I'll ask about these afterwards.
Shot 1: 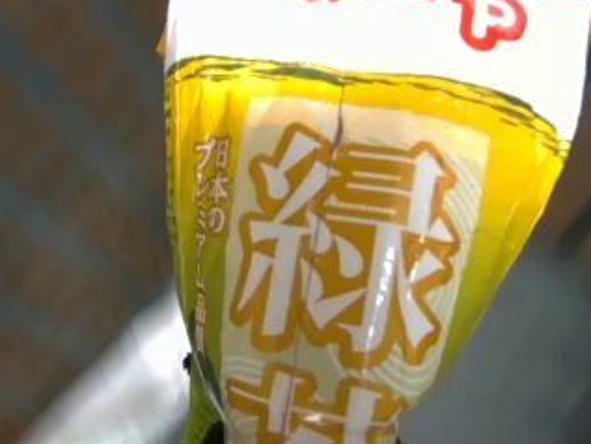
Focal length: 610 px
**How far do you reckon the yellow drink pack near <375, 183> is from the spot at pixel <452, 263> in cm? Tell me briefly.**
Just about 1.2 centimetres.

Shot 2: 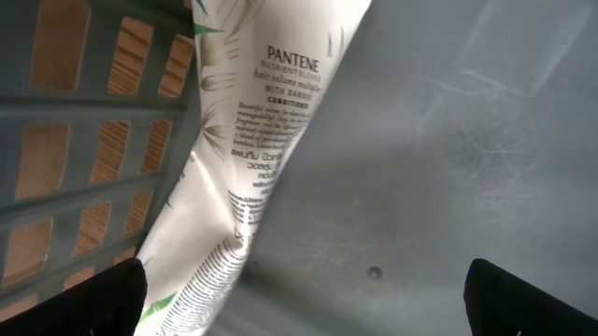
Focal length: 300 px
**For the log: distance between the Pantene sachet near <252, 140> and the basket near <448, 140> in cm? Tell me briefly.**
They're about 8.5 centimetres apart.

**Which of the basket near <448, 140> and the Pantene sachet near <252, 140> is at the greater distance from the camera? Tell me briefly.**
The basket, by depth.

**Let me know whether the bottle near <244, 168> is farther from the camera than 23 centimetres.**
No

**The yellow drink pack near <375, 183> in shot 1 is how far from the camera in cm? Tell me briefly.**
I'd estimate 6.4 centimetres.

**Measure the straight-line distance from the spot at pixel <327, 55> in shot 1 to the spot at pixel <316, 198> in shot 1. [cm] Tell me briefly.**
That's roughly 1.6 centimetres.

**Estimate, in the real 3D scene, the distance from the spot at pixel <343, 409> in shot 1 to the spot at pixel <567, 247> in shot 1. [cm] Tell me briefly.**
Around 25.6 centimetres.

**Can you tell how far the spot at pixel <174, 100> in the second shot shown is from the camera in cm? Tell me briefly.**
Estimated at 13.0 centimetres.

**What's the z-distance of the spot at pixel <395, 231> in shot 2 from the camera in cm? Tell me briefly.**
14.4 centimetres or so.

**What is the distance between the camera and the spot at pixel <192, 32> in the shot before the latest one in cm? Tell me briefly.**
I'd say 7.1 centimetres.

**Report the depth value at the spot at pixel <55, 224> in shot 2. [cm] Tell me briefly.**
Its depth is about 10.7 centimetres.

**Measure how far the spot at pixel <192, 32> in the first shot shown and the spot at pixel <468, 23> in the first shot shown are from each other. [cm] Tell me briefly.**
Around 3.1 centimetres.

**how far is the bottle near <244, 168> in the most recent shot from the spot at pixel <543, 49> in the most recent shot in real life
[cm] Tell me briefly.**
Estimated: 12.1 centimetres.

